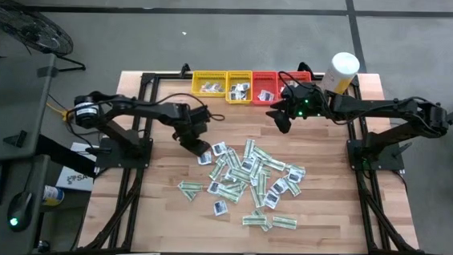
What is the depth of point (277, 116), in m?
0.82
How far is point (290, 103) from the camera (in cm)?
80.8
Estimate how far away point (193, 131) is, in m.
0.96
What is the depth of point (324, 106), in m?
0.76
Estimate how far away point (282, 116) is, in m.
0.82
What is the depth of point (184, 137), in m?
0.93
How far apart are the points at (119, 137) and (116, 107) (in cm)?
18.4
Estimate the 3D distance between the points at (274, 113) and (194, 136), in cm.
31.7
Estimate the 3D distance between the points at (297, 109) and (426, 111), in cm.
35.3
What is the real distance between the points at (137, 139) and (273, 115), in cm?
50.0
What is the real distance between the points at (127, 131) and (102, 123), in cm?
20.2
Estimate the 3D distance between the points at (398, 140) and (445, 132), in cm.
14.7
